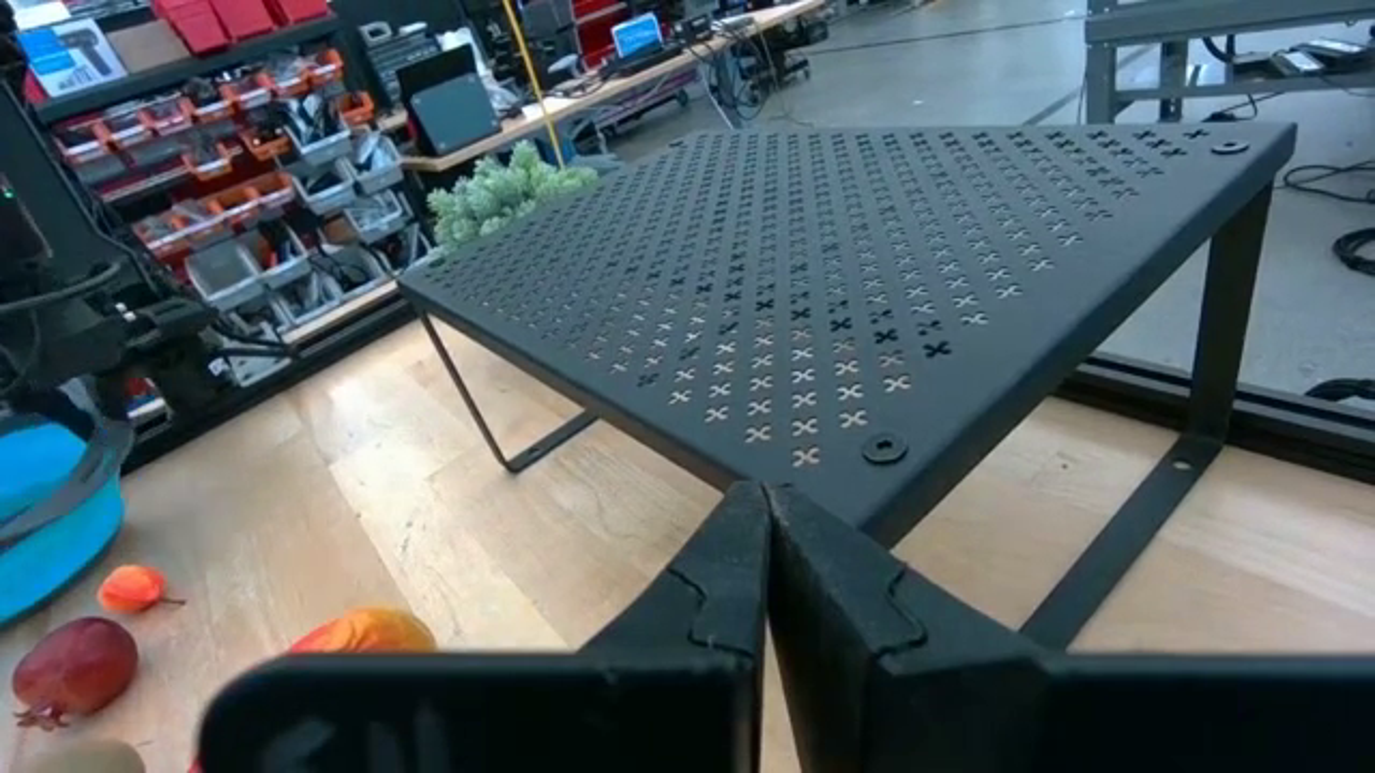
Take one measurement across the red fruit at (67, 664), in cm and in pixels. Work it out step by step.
True span ≈ 4.8 cm
Edge pixels: (51, 631), (92, 712)
Span in pixels = √((92 - 51)² + (712 - 631)²) = 91 px
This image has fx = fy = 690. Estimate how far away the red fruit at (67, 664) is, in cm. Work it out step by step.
Depth = focal length · true span / span in pixels = 690 · 4.8 / 91 = 36.4 cm
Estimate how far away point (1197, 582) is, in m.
0.244
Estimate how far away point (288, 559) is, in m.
0.428
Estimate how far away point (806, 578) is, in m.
0.076
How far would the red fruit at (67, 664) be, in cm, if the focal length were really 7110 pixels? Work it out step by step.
Depth = focal length · true span / span in pixels = 7110 · 4.8 / 91 = 375.0 cm
